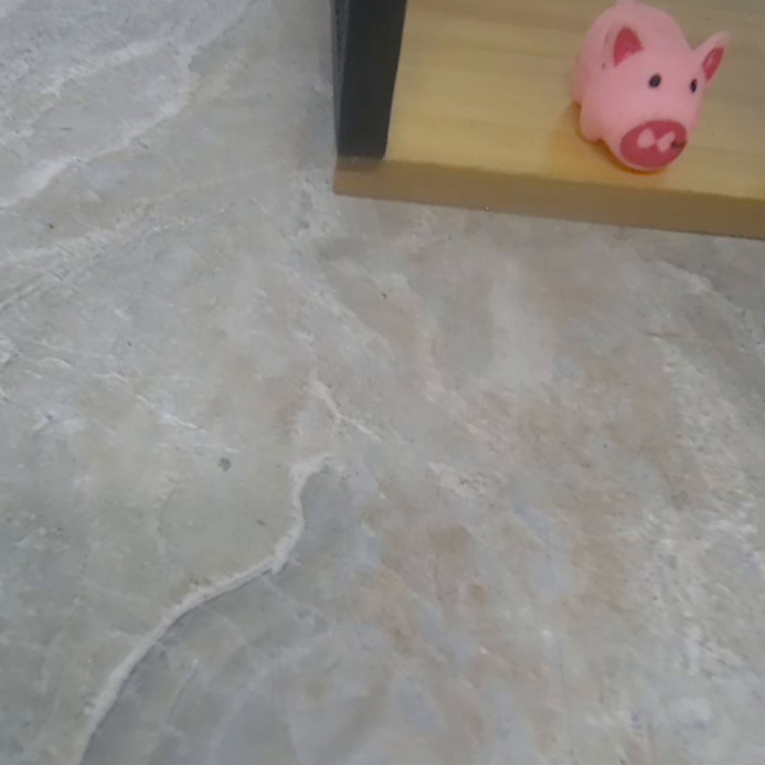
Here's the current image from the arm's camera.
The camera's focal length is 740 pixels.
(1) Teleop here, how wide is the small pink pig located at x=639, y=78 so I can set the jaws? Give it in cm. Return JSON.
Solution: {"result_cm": 3.6}
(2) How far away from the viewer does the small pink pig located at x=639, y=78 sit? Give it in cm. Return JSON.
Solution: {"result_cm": 19.2}
